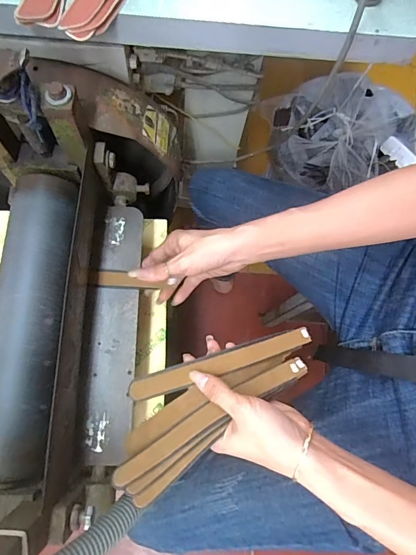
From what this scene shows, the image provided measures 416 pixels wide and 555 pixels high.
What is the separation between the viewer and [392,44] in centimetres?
38.6

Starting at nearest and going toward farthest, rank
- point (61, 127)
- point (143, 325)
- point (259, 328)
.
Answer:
1. point (61, 127)
2. point (143, 325)
3. point (259, 328)

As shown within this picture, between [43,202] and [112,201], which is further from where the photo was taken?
[112,201]

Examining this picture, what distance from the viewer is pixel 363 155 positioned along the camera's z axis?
949 mm

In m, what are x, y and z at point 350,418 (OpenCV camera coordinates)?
(0.153, 0.150, 0.434)

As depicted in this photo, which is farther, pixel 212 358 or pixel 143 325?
pixel 143 325

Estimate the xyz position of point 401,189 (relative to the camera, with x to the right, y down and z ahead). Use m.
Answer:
(0.183, -0.085, 0.361)

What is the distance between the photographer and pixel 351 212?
14.80 inches

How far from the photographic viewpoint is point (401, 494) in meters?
0.318

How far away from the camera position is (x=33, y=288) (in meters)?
0.376

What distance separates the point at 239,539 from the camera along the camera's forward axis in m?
0.469

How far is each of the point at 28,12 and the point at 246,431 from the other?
43.7 centimetres

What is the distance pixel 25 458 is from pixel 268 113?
99.3 cm

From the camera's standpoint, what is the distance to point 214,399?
1.151ft

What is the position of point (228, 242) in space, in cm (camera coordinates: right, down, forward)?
(2.1, -3.8, 39.7)

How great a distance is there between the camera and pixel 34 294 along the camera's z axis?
376 millimetres

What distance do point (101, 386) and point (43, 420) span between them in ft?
0.258

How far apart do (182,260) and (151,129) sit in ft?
0.577

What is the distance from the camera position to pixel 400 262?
1.548 ft

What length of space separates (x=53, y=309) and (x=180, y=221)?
72.4 cm

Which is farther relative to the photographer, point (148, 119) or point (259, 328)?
point (259, 328)

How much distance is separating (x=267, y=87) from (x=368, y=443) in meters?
0.915

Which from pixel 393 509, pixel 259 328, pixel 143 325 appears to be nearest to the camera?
pixel 393 509
